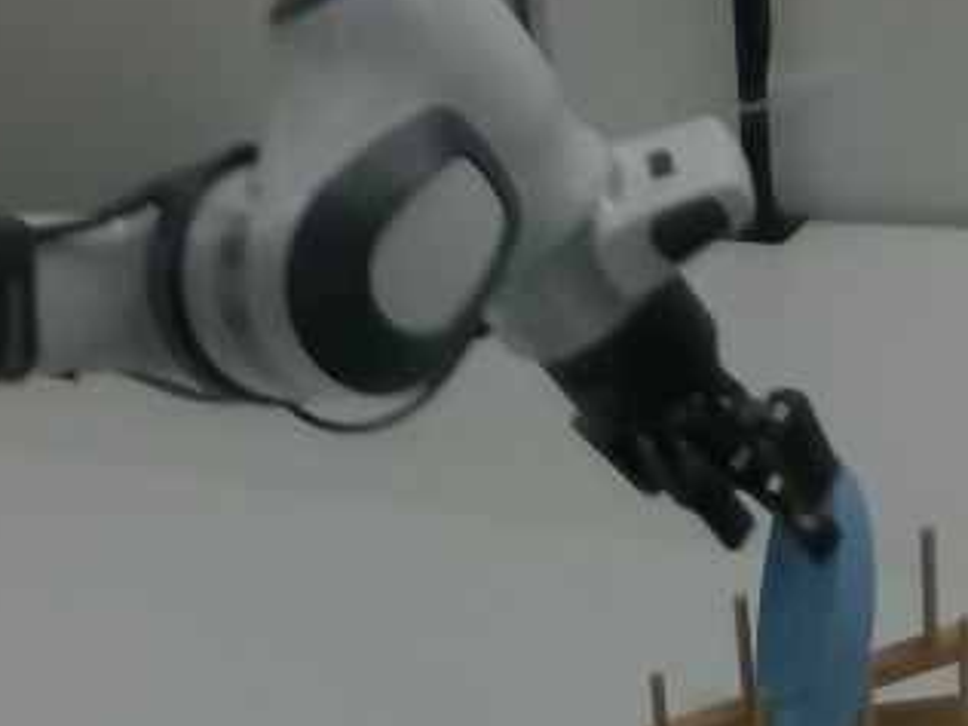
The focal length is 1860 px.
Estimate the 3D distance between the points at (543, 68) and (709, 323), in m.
0.143
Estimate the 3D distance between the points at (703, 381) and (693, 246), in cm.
6.9
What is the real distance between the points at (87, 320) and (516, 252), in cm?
17.5
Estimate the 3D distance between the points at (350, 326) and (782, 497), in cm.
25.9
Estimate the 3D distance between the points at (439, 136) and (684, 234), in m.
0.124
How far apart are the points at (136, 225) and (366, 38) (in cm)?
13.0
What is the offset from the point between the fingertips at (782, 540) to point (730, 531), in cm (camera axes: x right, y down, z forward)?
-2.4, -0.5, 1.5
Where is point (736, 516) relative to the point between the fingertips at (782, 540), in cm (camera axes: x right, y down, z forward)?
-2.1, -1.3, 1.7
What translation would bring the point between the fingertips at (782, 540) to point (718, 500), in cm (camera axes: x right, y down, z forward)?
-3.1, -2.0, 0.7
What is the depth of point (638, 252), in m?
0.772
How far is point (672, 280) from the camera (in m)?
0.809
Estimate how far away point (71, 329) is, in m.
0.743
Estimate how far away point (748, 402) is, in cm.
82.8
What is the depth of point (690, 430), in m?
0.848
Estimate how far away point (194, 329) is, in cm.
74.2
